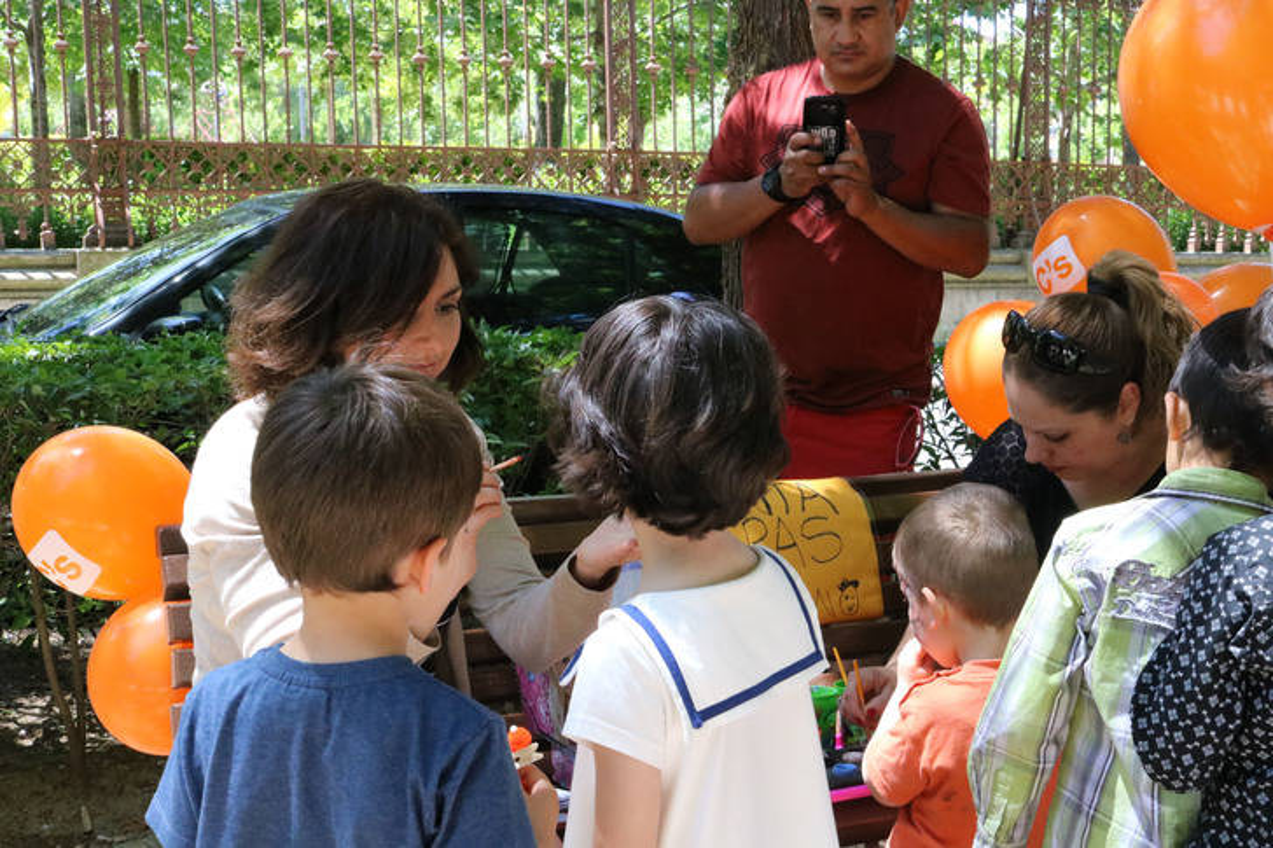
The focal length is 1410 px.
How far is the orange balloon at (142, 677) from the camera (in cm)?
288.5
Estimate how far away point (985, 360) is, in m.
3.959
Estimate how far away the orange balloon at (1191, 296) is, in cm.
372.3
